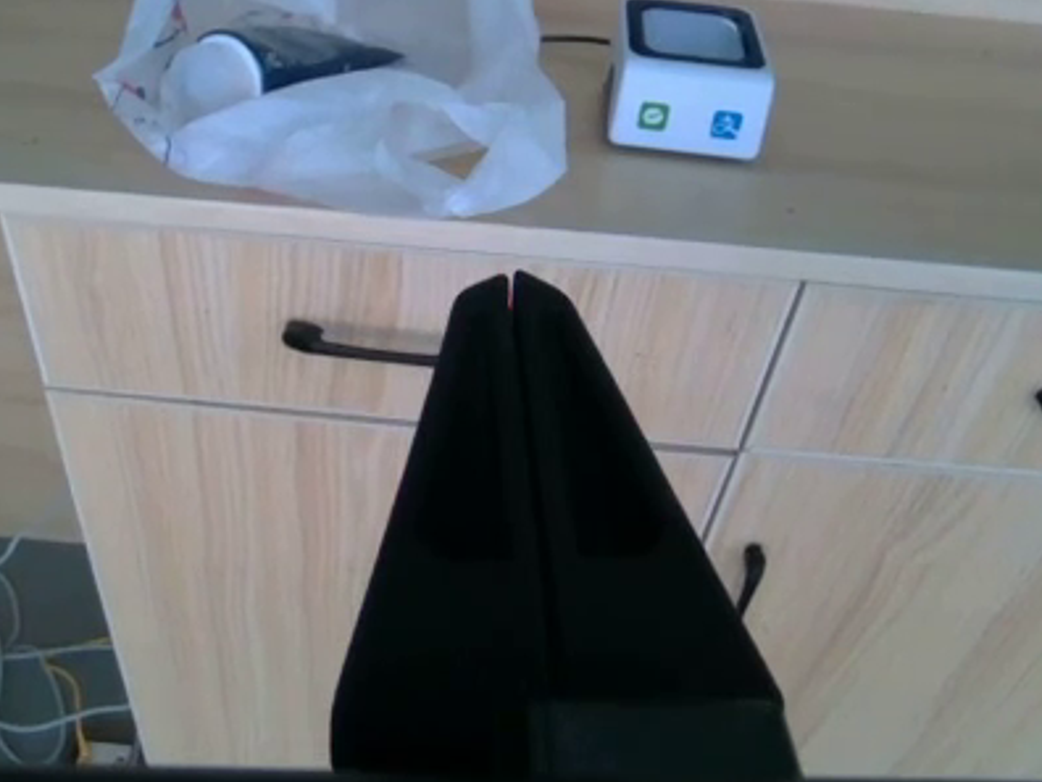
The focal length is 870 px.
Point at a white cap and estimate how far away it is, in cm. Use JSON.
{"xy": [214, 80], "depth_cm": 50.8}
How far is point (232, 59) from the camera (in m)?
0.508
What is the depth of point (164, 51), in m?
0.510
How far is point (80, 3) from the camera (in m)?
0.696
